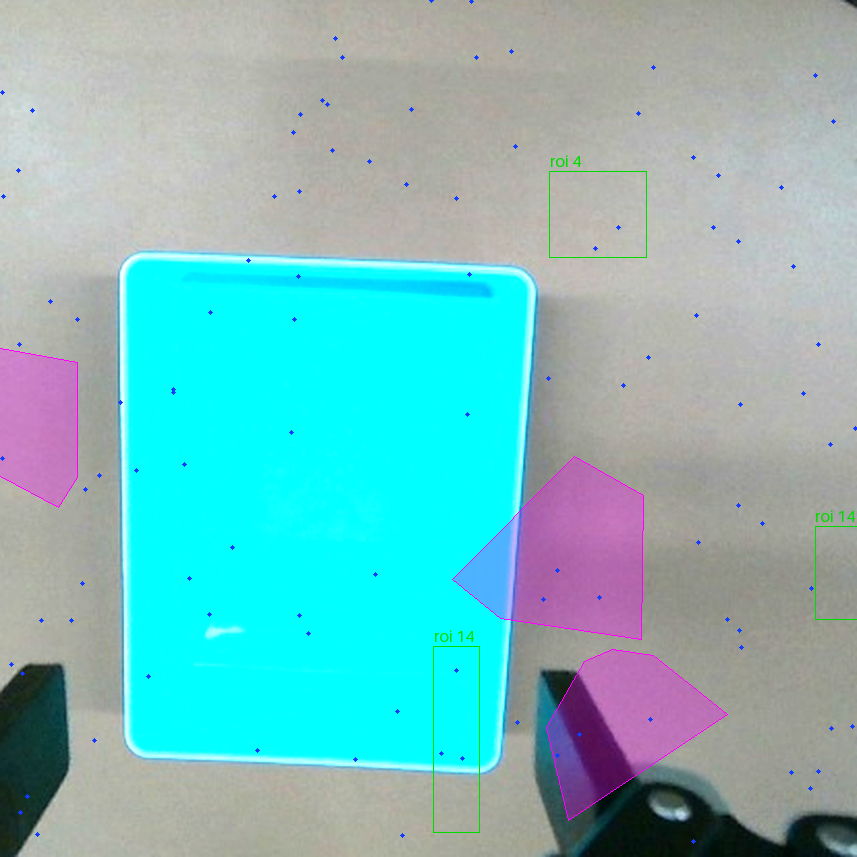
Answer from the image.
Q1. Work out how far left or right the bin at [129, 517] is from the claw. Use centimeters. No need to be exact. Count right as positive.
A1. -12

